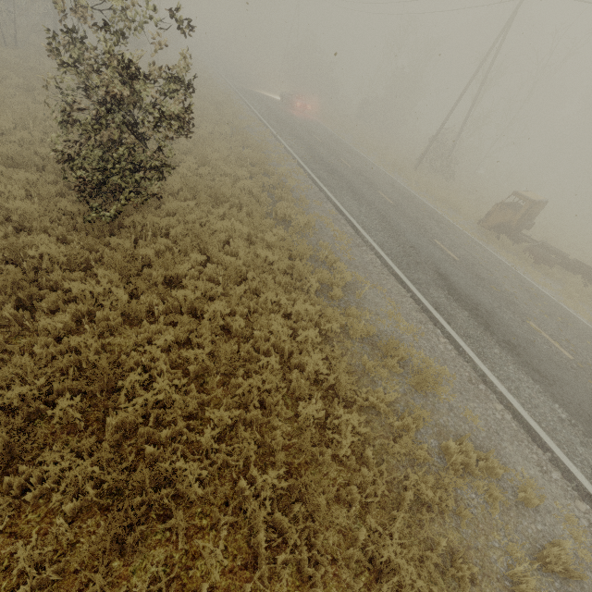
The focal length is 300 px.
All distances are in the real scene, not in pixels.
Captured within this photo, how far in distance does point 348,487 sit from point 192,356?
3378 millimetres

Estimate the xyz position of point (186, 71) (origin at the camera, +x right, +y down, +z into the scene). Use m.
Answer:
(-2.29, -4.69, 6.19)

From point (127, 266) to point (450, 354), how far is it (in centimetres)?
858

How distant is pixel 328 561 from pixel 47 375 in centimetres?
518

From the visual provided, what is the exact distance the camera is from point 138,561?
3479mm

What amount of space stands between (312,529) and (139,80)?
820cm

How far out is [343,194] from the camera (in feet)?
48.0

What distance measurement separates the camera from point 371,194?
1564cm

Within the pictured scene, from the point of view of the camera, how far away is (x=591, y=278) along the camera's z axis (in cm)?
1419

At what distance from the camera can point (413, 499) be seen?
4840 millimetres

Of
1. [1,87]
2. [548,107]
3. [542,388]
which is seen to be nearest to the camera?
[542,388]

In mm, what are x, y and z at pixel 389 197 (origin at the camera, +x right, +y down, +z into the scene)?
(5125, -5377, 16156)

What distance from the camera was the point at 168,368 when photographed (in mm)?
5250

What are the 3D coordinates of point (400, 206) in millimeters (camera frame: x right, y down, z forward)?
(5416, -4646, 15406)

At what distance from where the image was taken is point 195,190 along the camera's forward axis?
10602 mm

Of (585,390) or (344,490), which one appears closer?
(344,490)

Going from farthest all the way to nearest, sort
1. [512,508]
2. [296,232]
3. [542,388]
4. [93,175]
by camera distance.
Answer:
1. [296,232]
2. [542,388]
3. [93,175]
4. [512,508]

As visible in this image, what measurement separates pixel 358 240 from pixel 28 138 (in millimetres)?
11835

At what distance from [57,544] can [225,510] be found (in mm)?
1938

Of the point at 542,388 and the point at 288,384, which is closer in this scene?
the point at 288,384

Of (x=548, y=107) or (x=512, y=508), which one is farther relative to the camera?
(x=548, y=107)
